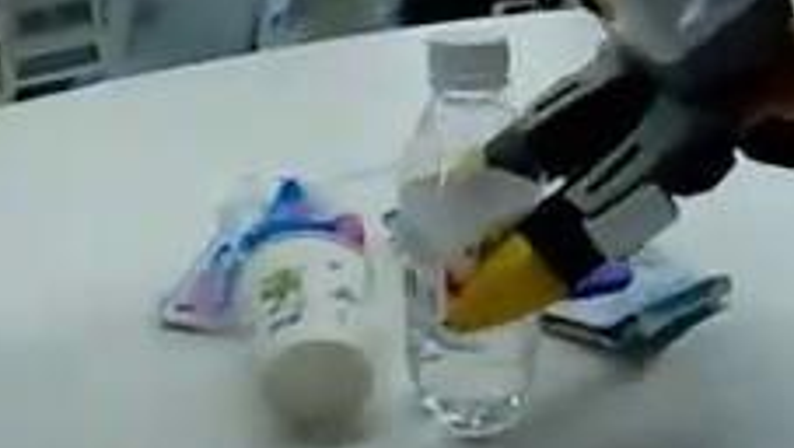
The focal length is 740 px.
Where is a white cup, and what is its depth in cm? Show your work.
Location: (302, 285)
Opposite edges: (299, 236), (310, 428)
Size in pixels = √((310 − 299)² + (428 − 236)²) = 192 px
Physical size ≈ 9.6 cm
Distance = focal length × physical size ÷ size in pixels = 740 × 9.6 ÷ 192 = 37.0 cm
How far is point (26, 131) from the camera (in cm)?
87.0
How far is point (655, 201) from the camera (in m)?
0.253
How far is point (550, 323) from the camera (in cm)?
40.3
